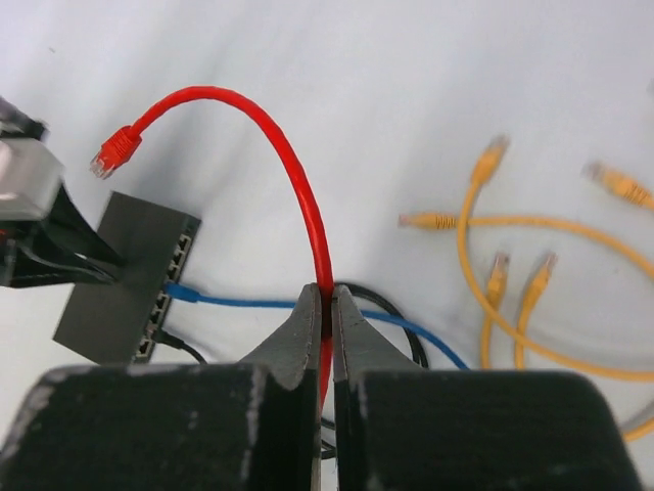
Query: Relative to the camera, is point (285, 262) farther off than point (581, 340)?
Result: Yes.
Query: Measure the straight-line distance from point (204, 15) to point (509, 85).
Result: 13.9 inches.
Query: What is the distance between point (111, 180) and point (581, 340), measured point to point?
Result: 18.9 inches.
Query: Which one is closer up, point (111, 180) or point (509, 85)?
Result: Point (509, 85).
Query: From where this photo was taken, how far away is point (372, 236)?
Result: 13.5 inches.
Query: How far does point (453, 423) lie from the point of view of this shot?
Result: 1.2 inches.
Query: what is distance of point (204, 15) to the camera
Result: 18.3 inches.
